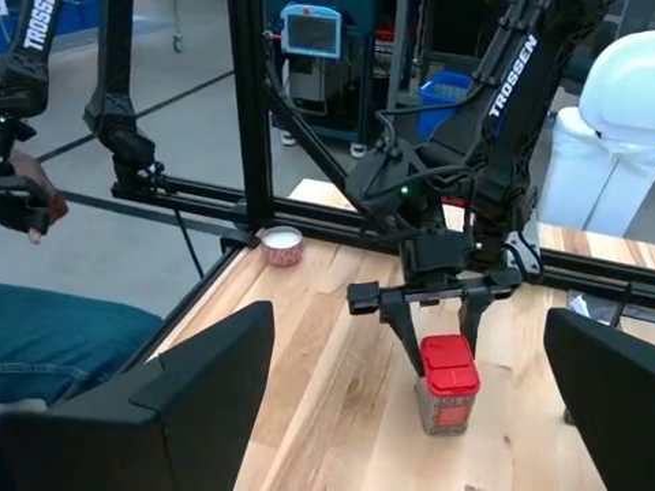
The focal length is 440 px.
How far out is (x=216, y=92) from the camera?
3672 mm

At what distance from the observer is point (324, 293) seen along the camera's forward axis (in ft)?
2.012

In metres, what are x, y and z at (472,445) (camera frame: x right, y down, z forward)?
(0.146, 0.201, 0.429)

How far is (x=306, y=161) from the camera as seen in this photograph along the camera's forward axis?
2578mm

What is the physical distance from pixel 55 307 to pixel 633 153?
180.6 cm

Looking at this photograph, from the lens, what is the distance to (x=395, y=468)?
1.353 feet

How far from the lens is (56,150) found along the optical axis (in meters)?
2.713

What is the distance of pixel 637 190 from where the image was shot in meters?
1.631

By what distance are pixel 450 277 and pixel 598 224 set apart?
1673 mm

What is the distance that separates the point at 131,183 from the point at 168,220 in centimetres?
138.1

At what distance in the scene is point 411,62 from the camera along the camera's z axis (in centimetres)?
264.5

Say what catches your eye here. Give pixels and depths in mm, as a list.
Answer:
- seated person [14,341]: 593 mm

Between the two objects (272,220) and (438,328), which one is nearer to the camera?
(438,328)

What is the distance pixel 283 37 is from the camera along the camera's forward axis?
245.0 centimetres

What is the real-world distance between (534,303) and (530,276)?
4.8 cm

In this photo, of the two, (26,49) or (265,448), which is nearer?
(265,448)

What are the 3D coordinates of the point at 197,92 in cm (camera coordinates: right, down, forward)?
(-102.8, -122.4, 365.0)

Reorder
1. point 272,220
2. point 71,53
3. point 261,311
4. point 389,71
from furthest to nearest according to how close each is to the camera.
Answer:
point 71,53 → point 389,71 → point 272,220 → point 261,311
